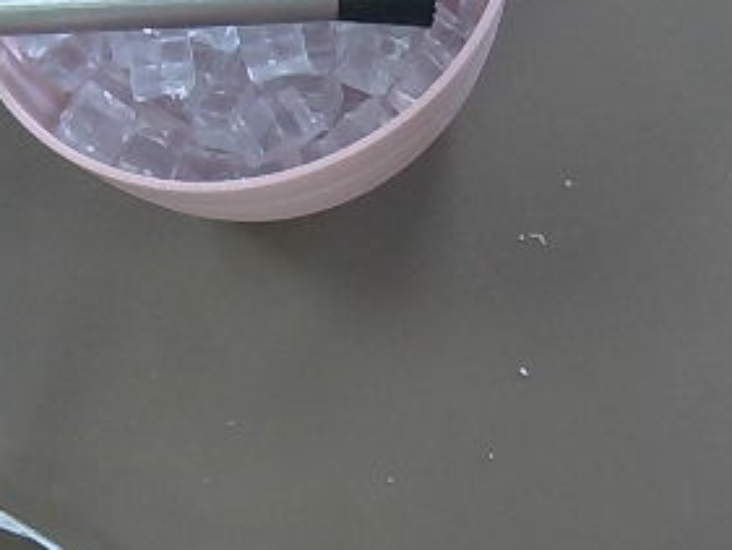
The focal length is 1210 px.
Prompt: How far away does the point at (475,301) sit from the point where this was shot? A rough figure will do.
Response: 47 cm

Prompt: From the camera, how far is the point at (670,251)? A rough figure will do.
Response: 47 cm

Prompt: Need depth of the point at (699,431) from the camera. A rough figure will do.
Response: 44 cm

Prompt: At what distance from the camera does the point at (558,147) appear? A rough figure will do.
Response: 49 cm

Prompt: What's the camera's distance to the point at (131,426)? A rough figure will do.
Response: 48 cm

